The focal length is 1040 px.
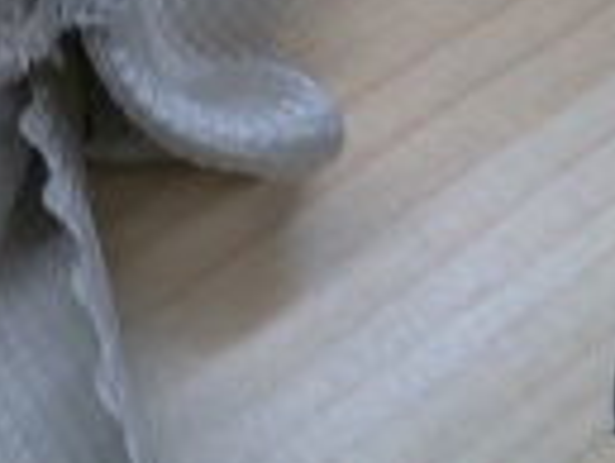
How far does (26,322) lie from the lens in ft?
0.42

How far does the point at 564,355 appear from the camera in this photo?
162mm

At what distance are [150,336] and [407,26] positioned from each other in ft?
0.24

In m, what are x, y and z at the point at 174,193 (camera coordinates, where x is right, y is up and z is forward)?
(-0.022, 0.006, 0.168)

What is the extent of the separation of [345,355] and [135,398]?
31mm

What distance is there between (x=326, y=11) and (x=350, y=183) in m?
0.04

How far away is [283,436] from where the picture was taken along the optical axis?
0.15m

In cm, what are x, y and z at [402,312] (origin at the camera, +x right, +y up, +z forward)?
(1.3, -1.2, 16.2)

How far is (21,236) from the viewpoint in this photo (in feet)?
0.45

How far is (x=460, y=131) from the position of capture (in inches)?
7.06

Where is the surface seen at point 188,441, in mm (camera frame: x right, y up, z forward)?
(-17, -30, 148)

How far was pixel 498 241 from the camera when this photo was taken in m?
0.17

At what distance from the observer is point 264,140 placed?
15.2 cm

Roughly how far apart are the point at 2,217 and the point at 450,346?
6.9 centimetres

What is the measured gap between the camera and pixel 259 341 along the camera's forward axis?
0.16m

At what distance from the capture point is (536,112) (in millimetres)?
183
